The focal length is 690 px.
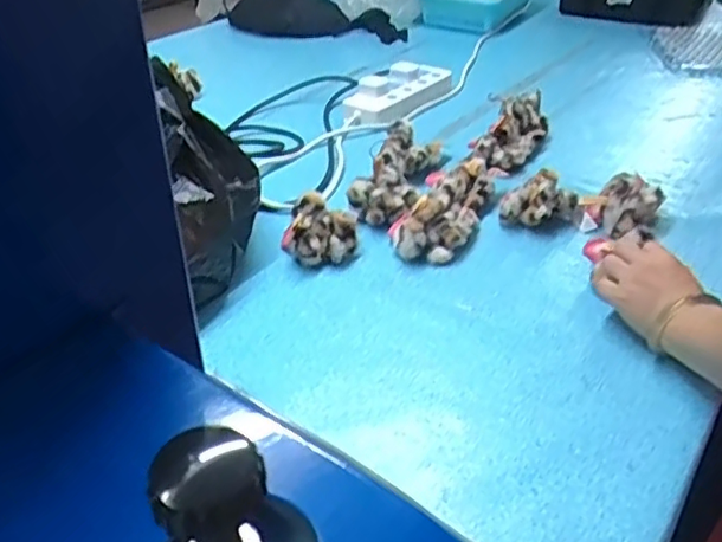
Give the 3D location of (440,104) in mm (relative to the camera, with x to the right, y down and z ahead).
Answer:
(155, -323, 1342)

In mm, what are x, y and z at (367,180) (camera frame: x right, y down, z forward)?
(8, -111, 850)

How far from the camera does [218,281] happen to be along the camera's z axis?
0.715 m

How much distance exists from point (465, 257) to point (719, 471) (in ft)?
1.248

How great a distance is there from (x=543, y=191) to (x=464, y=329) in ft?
0.842

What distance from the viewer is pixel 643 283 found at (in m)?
0.630

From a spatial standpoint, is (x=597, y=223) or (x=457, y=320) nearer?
(x=457, y=320)

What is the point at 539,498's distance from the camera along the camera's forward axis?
511 millimetres

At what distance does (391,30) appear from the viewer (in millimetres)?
1646

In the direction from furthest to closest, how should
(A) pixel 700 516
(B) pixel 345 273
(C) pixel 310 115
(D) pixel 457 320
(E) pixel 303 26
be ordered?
(E) pixel 303 26
(C) pixel 310 115
(A) pixel 700 516
(B) pixel 345 273
(D) pixel 457 320

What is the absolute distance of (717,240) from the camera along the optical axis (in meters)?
0.827

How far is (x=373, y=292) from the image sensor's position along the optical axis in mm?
733

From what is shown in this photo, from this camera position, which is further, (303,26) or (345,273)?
(303,26)

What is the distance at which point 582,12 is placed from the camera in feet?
6.397

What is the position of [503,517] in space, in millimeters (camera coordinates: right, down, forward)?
(103, 178, 499)

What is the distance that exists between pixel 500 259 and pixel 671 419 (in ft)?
0.929

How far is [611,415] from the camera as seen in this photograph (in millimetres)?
564

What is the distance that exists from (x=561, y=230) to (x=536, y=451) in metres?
0.360

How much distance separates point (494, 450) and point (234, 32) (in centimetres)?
143.1

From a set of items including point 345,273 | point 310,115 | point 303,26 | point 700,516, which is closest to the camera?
point 345,273

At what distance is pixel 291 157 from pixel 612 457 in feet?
2.098

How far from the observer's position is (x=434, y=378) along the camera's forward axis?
2.029 feet

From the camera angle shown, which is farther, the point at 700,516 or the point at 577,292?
the point at 700,516
